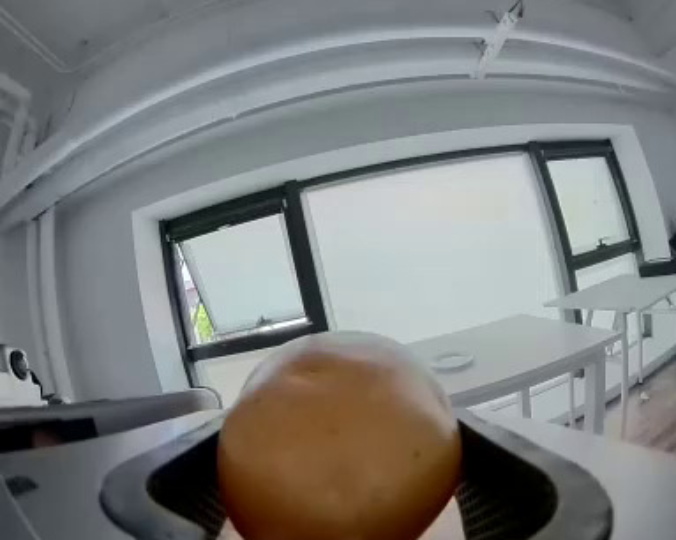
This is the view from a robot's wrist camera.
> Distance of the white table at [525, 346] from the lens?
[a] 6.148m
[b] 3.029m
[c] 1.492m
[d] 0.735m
d
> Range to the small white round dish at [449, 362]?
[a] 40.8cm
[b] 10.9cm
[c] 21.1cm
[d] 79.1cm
d
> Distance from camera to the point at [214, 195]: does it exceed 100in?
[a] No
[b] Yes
a
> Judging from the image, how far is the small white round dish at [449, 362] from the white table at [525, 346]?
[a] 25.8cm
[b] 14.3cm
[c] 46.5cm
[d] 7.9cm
a
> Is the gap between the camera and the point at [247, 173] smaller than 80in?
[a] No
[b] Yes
b
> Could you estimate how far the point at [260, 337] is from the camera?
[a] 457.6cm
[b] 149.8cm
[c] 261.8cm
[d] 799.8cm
b
